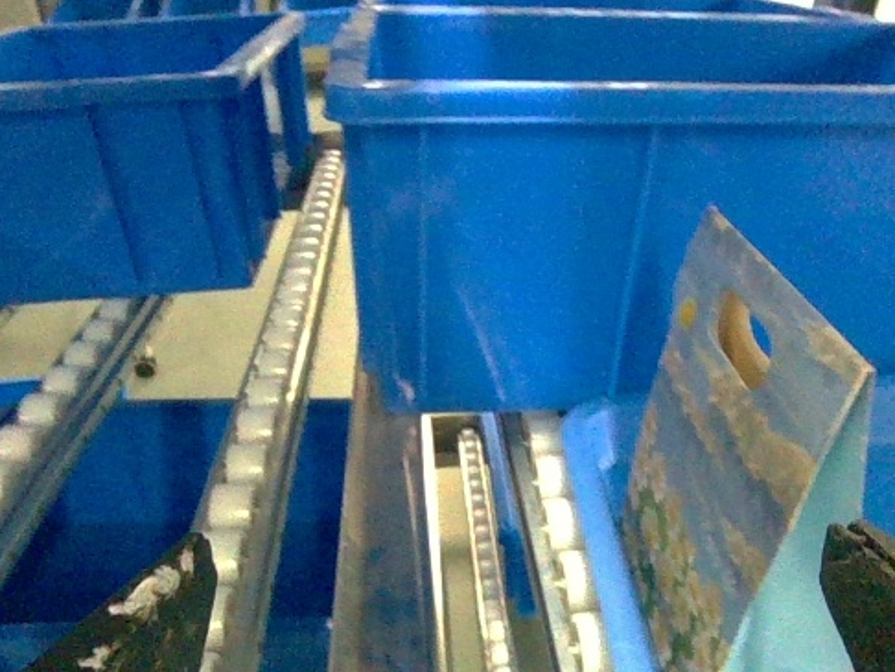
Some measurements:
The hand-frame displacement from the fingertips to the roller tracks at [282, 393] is 12.7 cm to the left, 18.1 cm down and 34.2 cm forward.
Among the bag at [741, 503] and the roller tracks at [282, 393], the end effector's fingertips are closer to the bag.
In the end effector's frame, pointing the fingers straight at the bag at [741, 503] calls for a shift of 7.6 cm to the right and 7.7 cm down.
